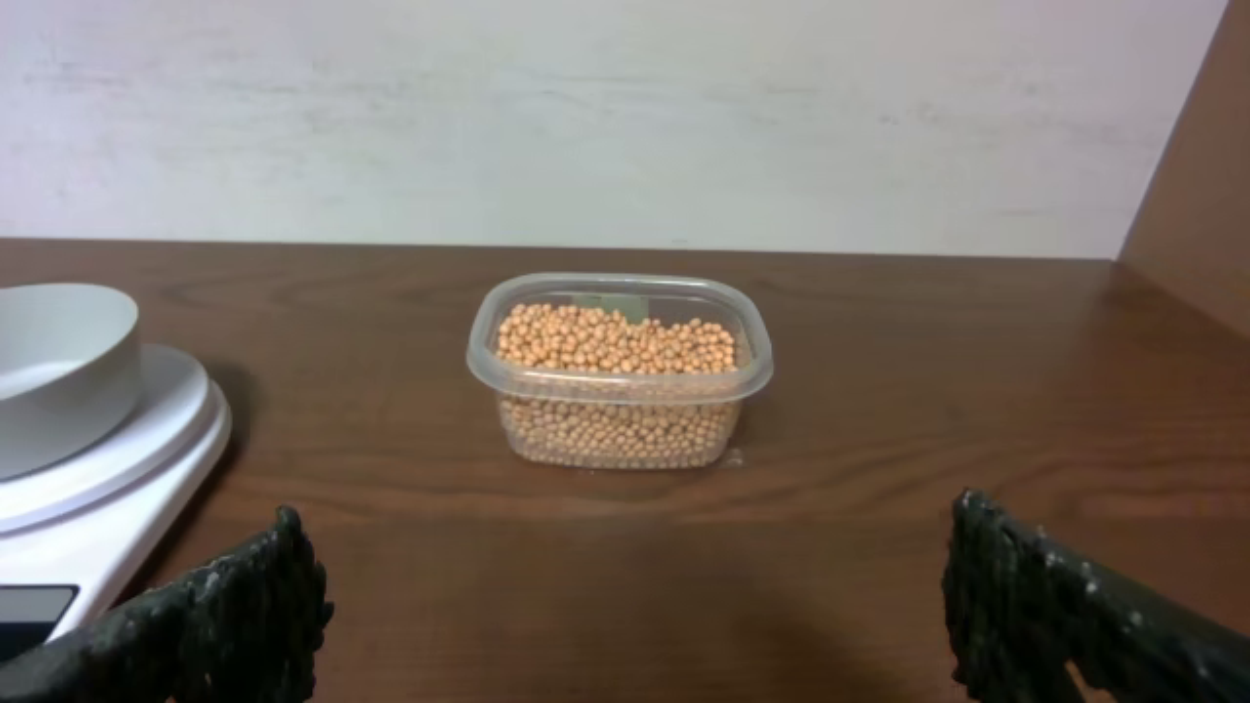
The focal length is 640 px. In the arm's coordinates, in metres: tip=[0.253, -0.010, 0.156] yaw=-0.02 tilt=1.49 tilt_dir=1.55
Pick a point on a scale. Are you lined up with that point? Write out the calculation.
Scale: pixel (88, 508)
Going straight down, the gripper lands: below the image
Gap right in the image ≈ -0.239 m
Gap up in the image ≈ 0.147 m
Image right, in the arm's axes = (cos(yaw), sin(yaw)) = (cos(-0.02), sin(-0.02)) = (1.000, -0.020)
Image up, in the arm's axes = (-sin(yaw), cos(yaw)) = (0.020, 1.000)
Move = gap right · image right + gap up · image up = -0.239 · (1.000, -0.020) + 0.147 · (0.020, 1.000) = (-0.236, 0.152) m
New position = tip + move = (0.253, -0.010) + (-0.236, 0.152) = (0.017, 0.142) m
Length of the move = √((-0.236)² + 0.152²) = 0.281 m
Lined up (within 0.02 m)? 0.281 ≥ 0.02, so no
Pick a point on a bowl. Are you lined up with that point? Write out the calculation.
Bowl: pixel (71, 383)
Going straight down, the gripper lands: below the image
Gap right in the image ≈ -0.235 m
Gap up in the image ≈ 0.162 m
Image right, in the arm's axes = (cos(yaw), sin(yaw)) = (cos(-0.02), sin(-0.02)) = (1.000, -0.020)
Image up, in the arm's axes = (-sin(yaw), cos(yaw)) = (0.020, 1.000)
Move = gap right · image right + gap up · image up = -0.235 · (1.000, -0.020) + 0.162 · (0.020, 1.000) = (-0.232, 0.167) m
New position = tip + move = (0.253, -0.010) + (-0.232, 0.167) = (0.021, 0.157) m
Length of the move = √((-0.232)² + 0.167²) = 0.286 m
Lined up (within 0.02 m)? 0.286 ≥ 0.02, so no
